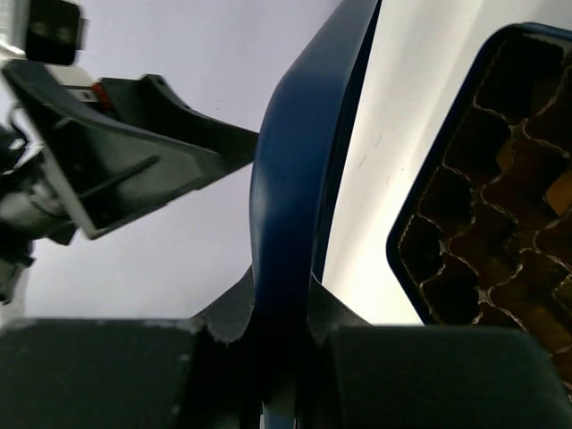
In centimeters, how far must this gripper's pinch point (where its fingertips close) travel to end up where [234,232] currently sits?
64.3

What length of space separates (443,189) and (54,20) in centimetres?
28.7

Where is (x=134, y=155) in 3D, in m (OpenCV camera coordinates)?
(-0.081, -0.031, 0.186)

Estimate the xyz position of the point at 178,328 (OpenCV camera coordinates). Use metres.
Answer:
(-0.010, 0.011, 0.033)

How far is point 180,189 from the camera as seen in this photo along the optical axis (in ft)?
0.610

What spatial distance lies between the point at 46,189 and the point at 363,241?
0.328 meters

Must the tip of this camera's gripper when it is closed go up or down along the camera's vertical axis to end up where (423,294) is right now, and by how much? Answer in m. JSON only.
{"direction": "down", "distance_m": 0.040}

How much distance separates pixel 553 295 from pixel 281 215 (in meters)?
0.201

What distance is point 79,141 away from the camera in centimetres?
19.0

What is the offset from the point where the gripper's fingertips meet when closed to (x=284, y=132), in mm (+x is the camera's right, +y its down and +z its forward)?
(2, -35, -77)

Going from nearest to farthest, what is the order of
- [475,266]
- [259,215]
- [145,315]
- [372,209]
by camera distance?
[259,215], [475,266], [372,209], [145,315]

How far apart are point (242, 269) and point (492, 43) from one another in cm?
73.3

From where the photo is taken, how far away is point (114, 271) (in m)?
0.765

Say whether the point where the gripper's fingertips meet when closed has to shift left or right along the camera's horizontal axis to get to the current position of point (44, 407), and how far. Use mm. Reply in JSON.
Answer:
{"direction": "left", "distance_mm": 17}

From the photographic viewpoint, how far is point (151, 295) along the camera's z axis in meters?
0.833

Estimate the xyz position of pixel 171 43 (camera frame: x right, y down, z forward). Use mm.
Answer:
(-176, -259, 527)

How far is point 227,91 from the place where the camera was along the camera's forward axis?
23.26 inches

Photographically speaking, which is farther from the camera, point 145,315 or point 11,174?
point 145,315

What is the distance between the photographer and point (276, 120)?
7.3cm

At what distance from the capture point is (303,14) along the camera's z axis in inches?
21.32

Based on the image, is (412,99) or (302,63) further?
(412,99)

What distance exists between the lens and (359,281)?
17.32 inches

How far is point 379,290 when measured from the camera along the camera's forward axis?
395 mm

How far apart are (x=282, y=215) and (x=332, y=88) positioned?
29mm

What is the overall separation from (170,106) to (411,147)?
0.229 meters

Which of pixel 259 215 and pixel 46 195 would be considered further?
pixel 46 195

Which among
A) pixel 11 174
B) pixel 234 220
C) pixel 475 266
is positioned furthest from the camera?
pixel 234 220
